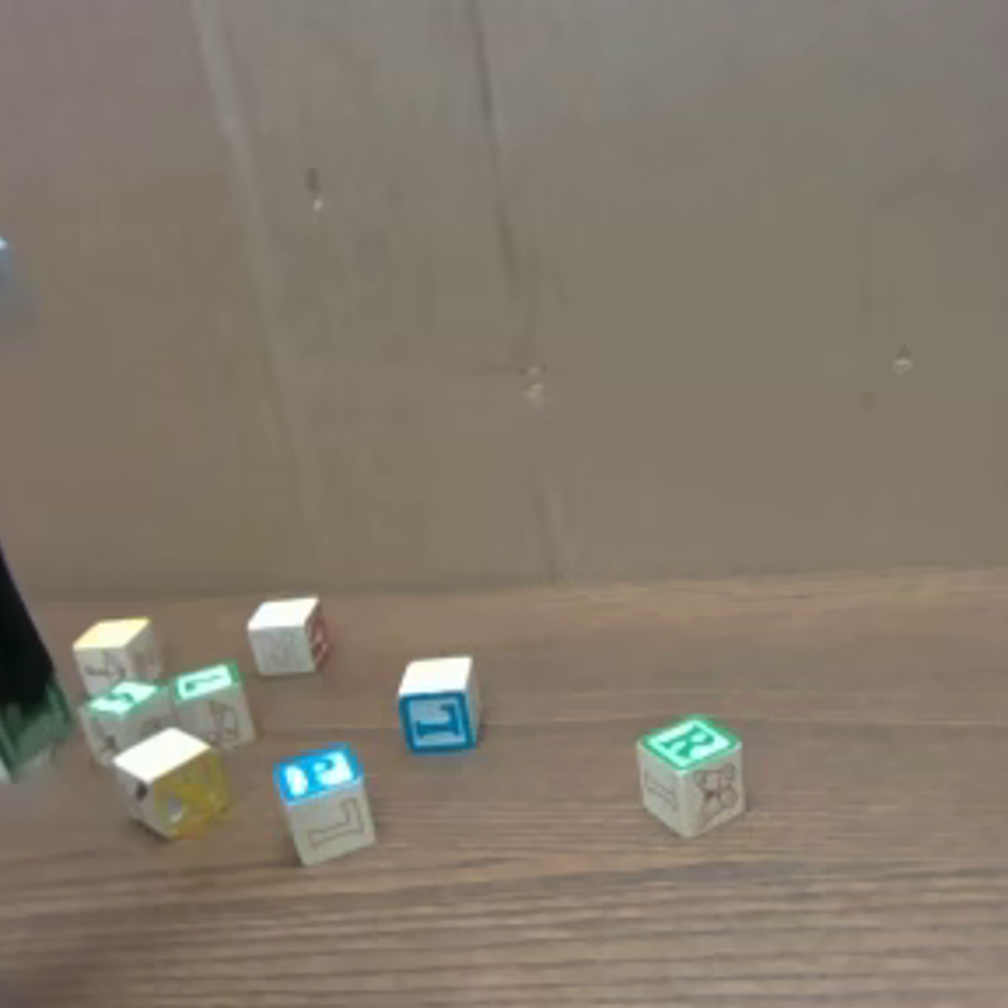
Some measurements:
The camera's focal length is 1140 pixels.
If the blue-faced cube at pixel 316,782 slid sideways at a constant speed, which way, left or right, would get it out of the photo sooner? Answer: left
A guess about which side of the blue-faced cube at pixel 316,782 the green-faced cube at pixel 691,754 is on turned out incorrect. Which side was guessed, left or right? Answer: left
